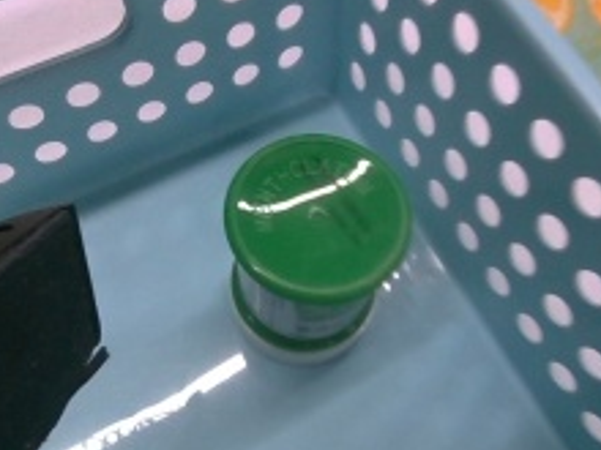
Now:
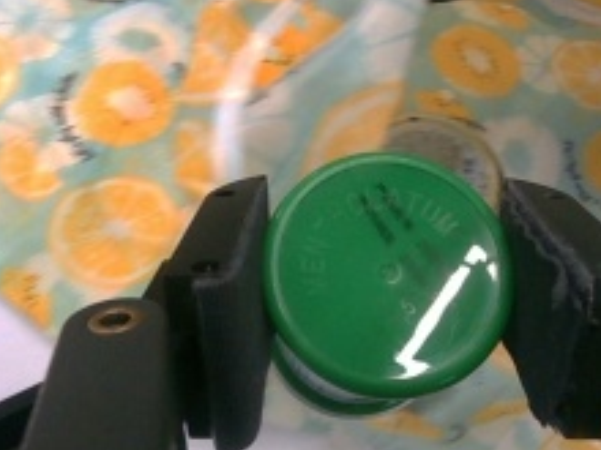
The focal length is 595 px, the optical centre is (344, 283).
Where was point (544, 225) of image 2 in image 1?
on the gripper
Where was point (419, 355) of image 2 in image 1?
moved
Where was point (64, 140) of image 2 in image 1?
out of view
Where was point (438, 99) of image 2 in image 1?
out of view
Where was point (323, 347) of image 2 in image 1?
moved
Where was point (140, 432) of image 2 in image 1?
on the gripper
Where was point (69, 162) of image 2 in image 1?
out of view
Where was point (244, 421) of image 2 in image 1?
on the gripper
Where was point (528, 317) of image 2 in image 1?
on the gripper
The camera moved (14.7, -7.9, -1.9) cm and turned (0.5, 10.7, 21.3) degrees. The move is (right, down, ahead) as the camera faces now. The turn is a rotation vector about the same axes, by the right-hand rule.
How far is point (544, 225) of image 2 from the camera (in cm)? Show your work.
Same point in image 1: it moves with the camera, so can't triangulate
Estimated depth ≈ 8.4 cm
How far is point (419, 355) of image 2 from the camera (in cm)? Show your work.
Same point in image 1: it moved, so can't triangulate
Estimated depth ≈ 8.2 cm
